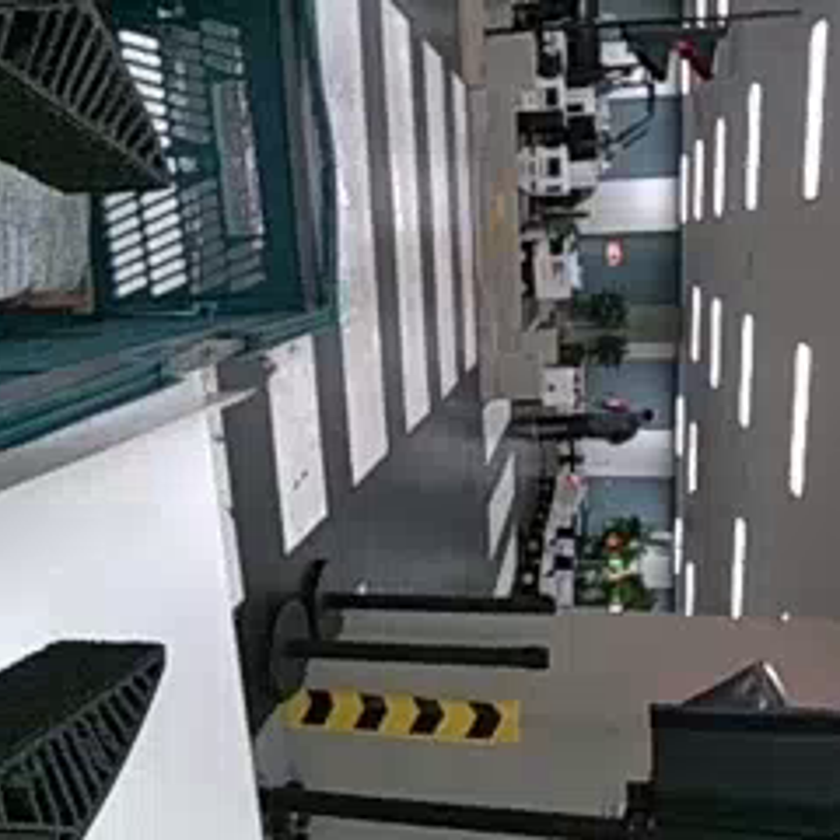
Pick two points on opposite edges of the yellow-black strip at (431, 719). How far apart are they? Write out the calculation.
True size ≈ 78.7 cm
Opposite edges: (284, 709), (518, 725)
Size in the image = √((518 - 284)² + (725 - 709)²) = 235 px
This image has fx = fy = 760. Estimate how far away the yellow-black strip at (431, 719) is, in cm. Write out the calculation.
Distance from the camera = focal length × true size / size in the image = 760 × 78.7 / 235 = 254.5 cm
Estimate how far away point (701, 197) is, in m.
10.651
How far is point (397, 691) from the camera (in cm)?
259.6
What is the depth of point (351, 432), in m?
3.272
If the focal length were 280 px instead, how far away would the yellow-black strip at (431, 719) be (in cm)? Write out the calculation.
Distance from the camera = focal length × true size / size in the image = 280 × 78.7 / 235 = 93.8 cm
